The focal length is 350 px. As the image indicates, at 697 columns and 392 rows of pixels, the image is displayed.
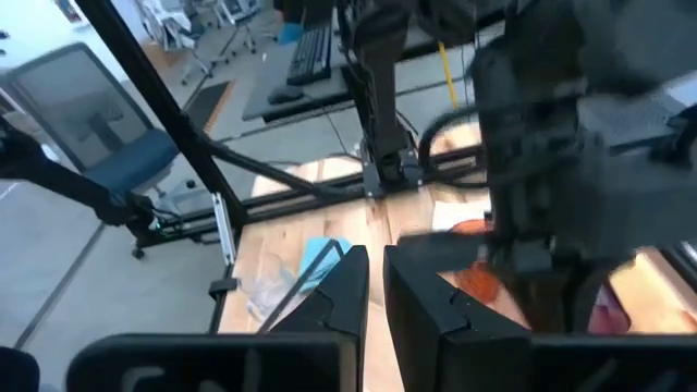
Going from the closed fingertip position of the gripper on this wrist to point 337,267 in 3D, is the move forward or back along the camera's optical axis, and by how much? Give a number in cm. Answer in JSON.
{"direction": "back", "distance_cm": 2.2}

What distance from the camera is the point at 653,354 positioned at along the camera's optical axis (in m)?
0.036

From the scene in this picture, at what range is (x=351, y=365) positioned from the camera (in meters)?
0.042

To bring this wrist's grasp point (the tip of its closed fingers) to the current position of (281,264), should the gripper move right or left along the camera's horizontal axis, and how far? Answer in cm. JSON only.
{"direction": "left", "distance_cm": 13.6}

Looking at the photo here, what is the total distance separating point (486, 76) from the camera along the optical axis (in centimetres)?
21.3

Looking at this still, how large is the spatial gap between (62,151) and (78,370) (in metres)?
2.561

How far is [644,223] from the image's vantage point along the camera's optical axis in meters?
0.149

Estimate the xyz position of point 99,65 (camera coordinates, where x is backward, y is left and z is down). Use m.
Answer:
(-2.034, 1.420, -0.772)

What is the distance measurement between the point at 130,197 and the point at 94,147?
1659mm

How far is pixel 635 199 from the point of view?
147 mm

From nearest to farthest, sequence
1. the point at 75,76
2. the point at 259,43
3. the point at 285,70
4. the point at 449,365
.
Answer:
the point at 449,365 < the point at 285,70 < the point at 75,76 < the point at 259,43

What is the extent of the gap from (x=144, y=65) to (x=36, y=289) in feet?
8.302

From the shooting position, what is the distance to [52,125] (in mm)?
1958

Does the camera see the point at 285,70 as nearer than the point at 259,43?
Yes

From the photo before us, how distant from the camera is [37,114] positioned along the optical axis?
1908 millimetres

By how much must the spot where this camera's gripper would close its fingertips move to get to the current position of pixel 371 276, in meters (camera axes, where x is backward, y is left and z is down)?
(-0.520, -0.039, 0.119)

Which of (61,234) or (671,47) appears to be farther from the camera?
(61,234)

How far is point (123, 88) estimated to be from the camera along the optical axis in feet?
6.970

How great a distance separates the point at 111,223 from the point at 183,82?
4.391 meters

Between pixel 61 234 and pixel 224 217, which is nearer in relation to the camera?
pixel 224 217

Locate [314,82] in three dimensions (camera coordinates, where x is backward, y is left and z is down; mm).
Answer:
(-1158, 98, -382)

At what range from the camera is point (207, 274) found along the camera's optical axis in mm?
1952

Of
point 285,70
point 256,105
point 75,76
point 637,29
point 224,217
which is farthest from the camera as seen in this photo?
point 75,76

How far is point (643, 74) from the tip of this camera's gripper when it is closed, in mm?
124

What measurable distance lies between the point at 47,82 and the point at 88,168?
0.498 metres

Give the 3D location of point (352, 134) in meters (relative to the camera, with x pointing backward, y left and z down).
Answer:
(-2.535, -0.058, -0.459)

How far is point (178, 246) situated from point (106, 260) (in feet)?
1.807
